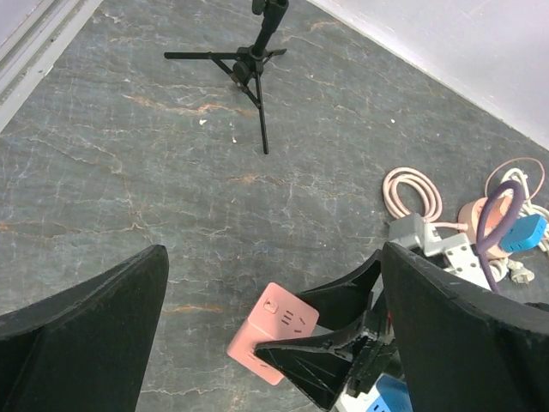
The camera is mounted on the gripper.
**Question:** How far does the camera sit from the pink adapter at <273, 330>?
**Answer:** It's about 33.1 centimetres away.

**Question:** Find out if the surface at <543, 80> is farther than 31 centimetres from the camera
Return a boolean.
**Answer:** True

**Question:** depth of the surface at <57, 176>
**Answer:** Depth: 40.3 centimetres.

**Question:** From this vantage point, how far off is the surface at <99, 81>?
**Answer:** 45.5 centimetres or so.

